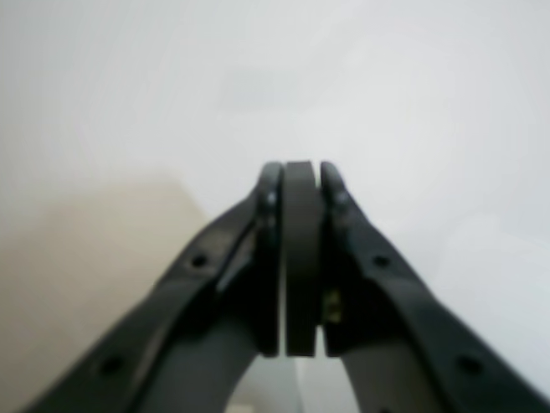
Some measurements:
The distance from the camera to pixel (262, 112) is sixteen centimetres.
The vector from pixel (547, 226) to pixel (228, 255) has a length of twelve centimetres.
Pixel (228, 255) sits nine centimetres from the camera.
